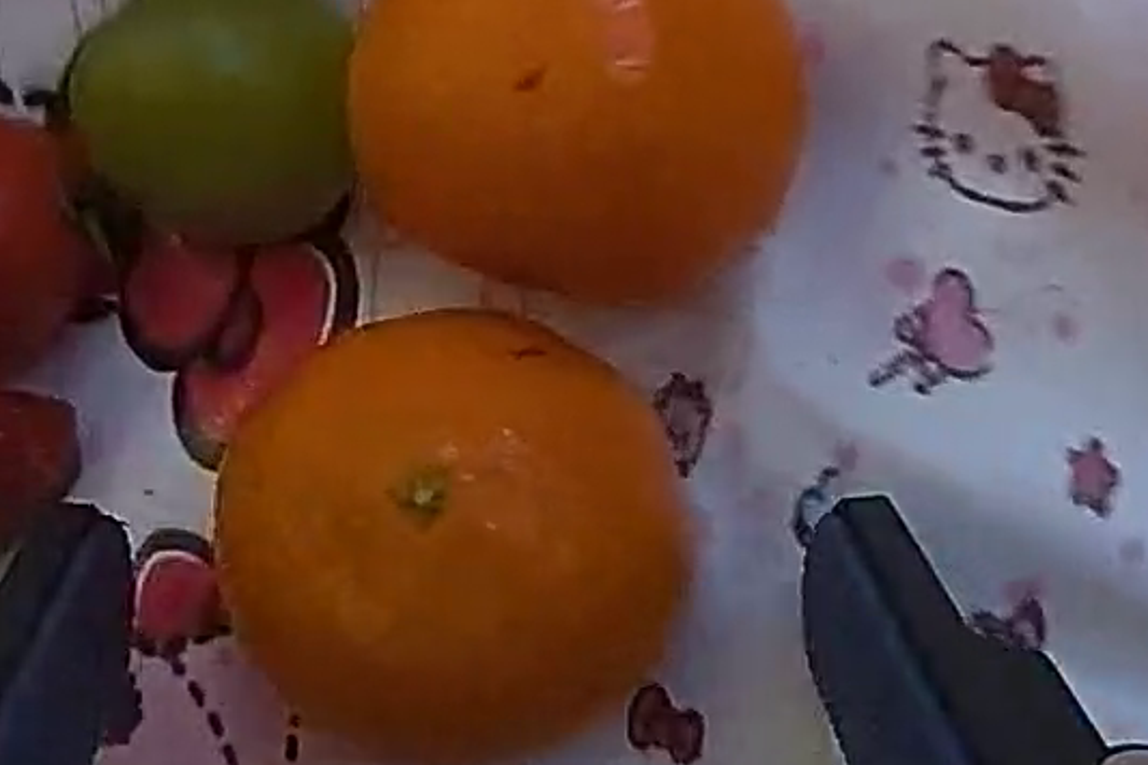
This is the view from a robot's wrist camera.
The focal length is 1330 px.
Find the true width of the orange. Use a full sentence. -> To grasp the orange, the gripper must open about 4 centimeters.
